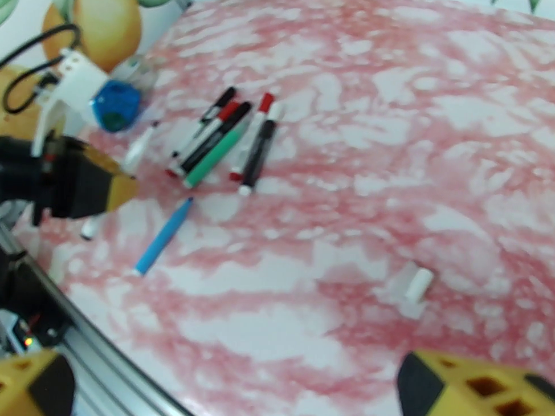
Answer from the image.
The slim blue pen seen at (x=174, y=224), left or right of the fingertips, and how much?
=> 8.0 cm left, more or less.
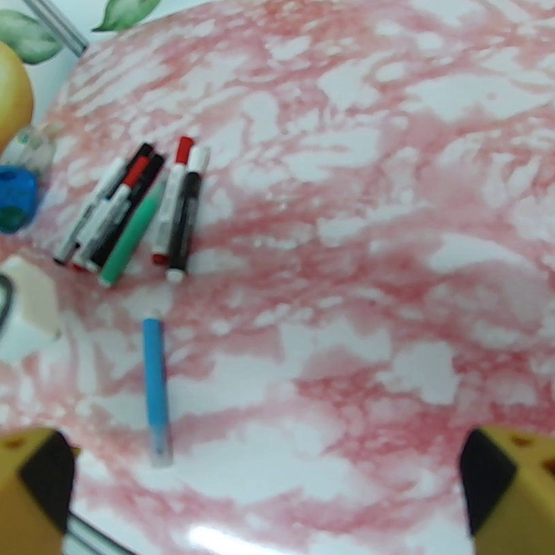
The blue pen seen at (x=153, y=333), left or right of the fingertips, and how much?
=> 9.8 cm left, more or less.
